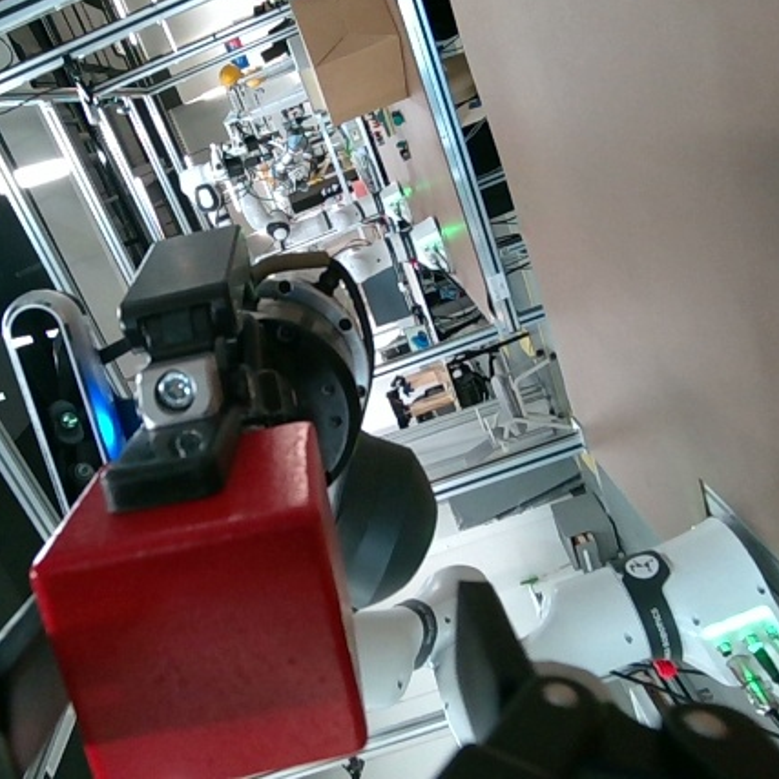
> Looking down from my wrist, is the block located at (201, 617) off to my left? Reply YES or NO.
YES
